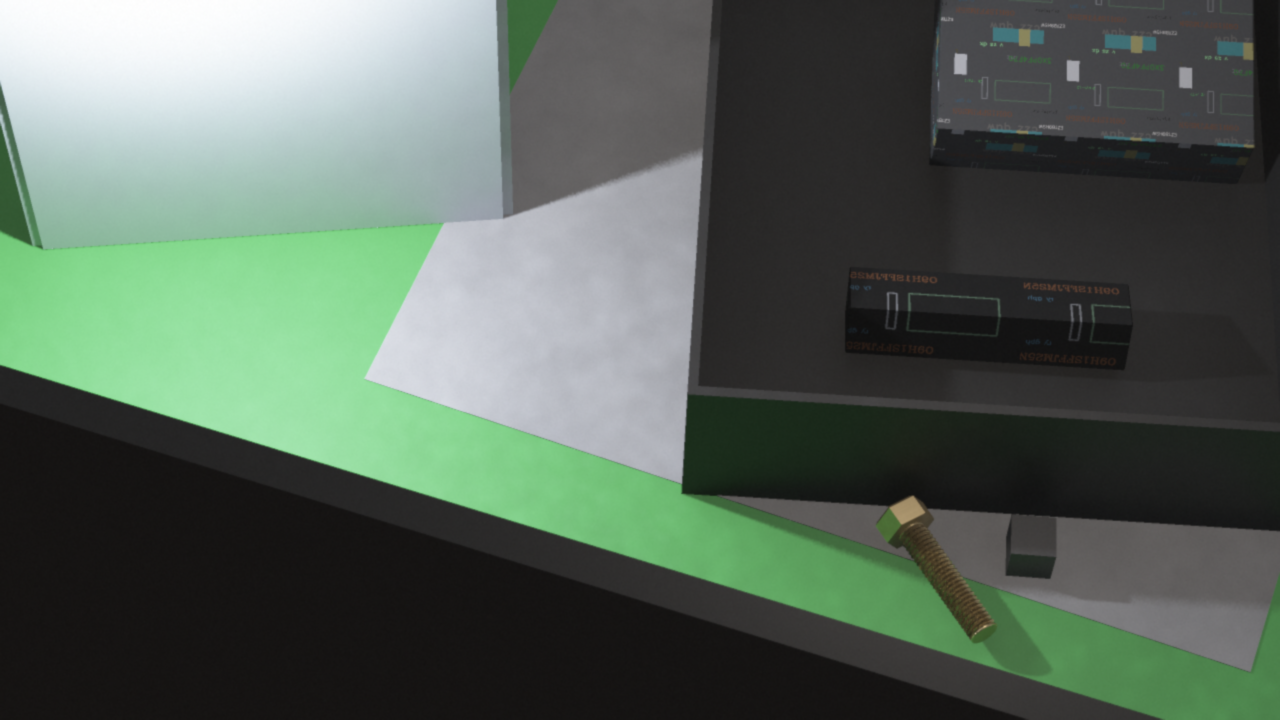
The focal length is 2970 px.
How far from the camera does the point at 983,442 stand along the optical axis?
1861 mm

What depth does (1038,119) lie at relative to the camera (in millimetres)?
2030

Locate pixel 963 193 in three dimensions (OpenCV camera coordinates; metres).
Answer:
(0.225, -0.116, 2.072)

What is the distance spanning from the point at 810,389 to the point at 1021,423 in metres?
0.187

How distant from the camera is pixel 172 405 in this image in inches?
77.43

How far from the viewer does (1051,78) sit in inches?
80.34

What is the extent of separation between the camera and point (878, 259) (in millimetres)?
2039

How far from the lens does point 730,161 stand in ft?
6.834

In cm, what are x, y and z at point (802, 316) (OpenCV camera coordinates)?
(11.0, -2.9, 201.2)

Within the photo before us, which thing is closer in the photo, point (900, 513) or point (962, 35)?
point (900, 513)

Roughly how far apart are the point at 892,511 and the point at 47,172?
59.8 centimetres

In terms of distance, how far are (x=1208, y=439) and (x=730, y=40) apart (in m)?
0.501

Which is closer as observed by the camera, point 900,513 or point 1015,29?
point 900,513

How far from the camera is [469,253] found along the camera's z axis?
2.038 metres

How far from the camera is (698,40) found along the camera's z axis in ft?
7.039

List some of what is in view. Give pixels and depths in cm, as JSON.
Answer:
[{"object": "box", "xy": [988, 318], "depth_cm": 195.6}]

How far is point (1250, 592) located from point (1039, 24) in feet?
1.396
